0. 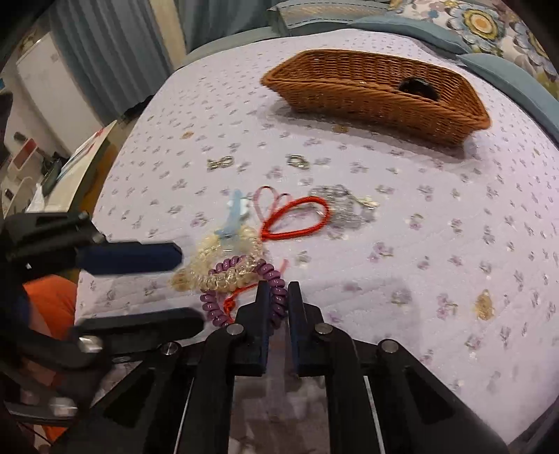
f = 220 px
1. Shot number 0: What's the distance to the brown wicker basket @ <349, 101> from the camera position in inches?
approximately 8 in
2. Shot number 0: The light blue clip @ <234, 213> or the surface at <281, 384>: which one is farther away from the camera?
the light blue clip @ <234, 213>
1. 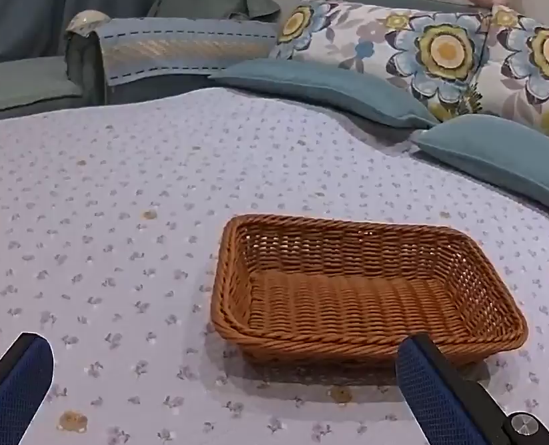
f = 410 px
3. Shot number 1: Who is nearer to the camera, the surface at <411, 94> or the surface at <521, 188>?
the surface at <521, 188>
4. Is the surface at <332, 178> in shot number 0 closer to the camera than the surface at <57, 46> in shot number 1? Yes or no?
yes
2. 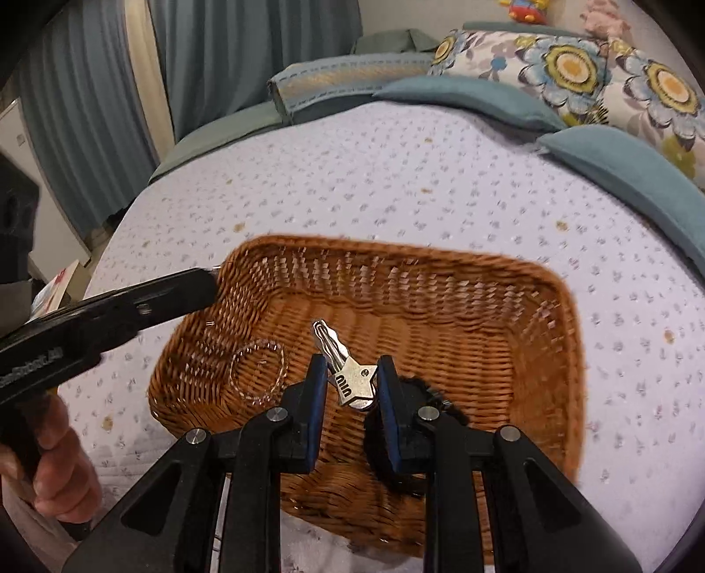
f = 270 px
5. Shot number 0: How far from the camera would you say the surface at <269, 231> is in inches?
approximately 6 in
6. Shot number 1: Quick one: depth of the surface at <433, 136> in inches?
approximately 33 in
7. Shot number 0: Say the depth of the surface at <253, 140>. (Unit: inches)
approximately 9 in
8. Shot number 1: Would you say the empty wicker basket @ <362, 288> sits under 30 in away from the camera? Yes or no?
yes
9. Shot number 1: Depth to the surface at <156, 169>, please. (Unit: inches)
approximately 26 in
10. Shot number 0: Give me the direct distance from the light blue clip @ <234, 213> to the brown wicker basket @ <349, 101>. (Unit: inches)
approximately 7 in
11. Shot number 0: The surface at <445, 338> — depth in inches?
approximately 4 in
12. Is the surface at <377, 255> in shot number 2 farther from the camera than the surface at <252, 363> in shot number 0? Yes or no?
yes
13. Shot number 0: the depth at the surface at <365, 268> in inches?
approximately 5 in
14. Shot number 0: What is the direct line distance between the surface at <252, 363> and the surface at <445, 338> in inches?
approximately 5 in
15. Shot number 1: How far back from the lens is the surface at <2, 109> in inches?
approximately 41 in
